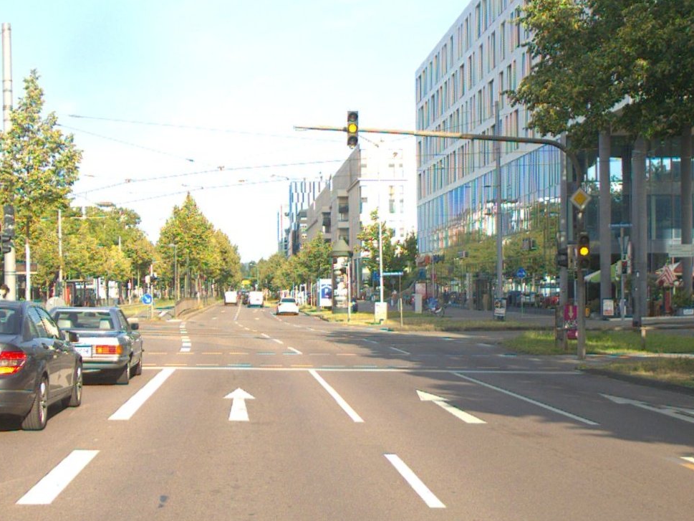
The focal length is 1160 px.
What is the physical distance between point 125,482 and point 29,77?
23.7 metres

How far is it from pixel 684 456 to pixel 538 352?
64.7 feet

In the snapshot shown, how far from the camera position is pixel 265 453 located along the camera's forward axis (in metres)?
11.4

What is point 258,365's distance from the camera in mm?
25846

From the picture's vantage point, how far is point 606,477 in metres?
10.2

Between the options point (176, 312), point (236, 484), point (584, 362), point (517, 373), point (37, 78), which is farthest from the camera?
point (176, 312)

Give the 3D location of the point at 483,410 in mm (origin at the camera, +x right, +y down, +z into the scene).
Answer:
(1888, 1990, 16106)

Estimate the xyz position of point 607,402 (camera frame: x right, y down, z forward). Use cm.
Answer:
(398, 207, 1781)

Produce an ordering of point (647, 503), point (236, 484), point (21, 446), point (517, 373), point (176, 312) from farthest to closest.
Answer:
1. point (176, 312)
2. point (517, 373)
3. point (21, 446)
4. point (236, 484)
5. point (647, 503)

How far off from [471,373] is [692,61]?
7.65 m

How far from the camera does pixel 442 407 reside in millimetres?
16604

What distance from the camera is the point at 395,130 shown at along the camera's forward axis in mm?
28565

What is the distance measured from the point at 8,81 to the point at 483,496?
89.4 ft

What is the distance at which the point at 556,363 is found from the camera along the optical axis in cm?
2776

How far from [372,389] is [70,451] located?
879 cm

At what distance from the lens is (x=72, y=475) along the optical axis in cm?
985

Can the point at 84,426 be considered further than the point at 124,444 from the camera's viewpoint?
Yes

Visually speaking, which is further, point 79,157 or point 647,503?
point 79,157

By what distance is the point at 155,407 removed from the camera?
52.3 feet

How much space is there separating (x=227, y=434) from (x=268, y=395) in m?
5.35

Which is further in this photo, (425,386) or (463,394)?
(425,386)

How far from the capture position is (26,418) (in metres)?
12.7

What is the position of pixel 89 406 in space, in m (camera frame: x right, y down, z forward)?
(-3.58, 1.93, 15.84)
